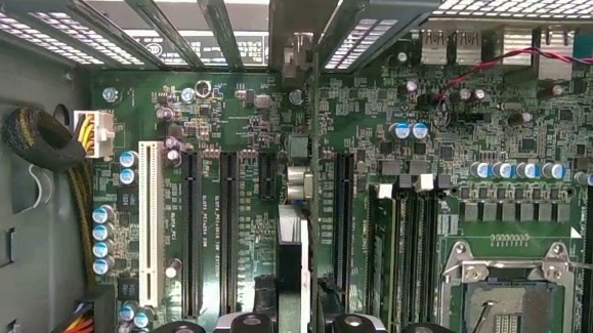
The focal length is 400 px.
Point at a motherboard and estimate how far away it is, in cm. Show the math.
Location: (445, 207)
Edge pixels: (94, 200), (586, 225)
Size in the image = sqrt((586 - 94)^2 + (225 - 200)^2) = 493 px
Physical size: about 27.3 cm
Depth = focal length * physical size / size in the image = 400 * 27.3 / 493 = 22.2 cm
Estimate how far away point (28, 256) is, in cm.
17.4
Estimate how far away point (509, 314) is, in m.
0.225
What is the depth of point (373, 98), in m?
0.219
